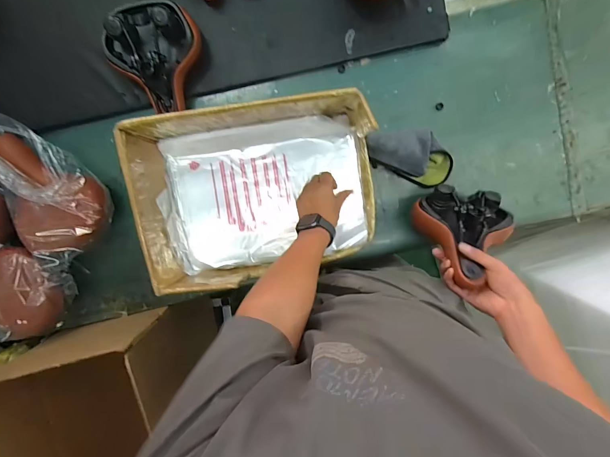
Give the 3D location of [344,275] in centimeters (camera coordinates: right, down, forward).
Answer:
(7.7, 9.2, 62.3)

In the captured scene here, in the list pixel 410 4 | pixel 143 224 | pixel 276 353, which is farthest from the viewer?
pixel 410 4

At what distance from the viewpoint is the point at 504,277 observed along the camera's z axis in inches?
20.51

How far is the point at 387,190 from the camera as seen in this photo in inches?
29.30

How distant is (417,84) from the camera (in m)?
0.723

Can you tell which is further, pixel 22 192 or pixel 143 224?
pixel 22 192

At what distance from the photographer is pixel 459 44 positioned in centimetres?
70.1

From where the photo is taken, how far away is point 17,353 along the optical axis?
707 millimetres

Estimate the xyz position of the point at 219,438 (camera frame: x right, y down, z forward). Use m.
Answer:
(-0.056, 0.137, 0.208)

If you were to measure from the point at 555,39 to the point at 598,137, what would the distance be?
239 mm

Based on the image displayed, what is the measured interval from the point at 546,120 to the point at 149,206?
0.870 m

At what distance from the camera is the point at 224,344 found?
0.327 metres

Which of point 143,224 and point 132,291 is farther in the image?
point 132,291

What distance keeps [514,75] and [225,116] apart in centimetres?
64.7

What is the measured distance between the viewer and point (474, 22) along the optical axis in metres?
0.698

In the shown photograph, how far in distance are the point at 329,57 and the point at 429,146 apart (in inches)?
11.56

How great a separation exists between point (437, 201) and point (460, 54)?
1.099 ft

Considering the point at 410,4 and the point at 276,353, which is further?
the point at 410,4

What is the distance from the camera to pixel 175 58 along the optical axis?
0.649 meters

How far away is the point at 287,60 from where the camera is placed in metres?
0.691

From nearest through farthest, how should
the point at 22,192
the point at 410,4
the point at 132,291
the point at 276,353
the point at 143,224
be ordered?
1. the point at 276,353
2. the point at 143,224
3. the point at 22,192
4. the point at 410,4
5. the point at 132,291

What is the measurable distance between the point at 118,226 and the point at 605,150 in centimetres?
112.8

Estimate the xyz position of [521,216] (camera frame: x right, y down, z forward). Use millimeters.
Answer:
(505, -29, 744)
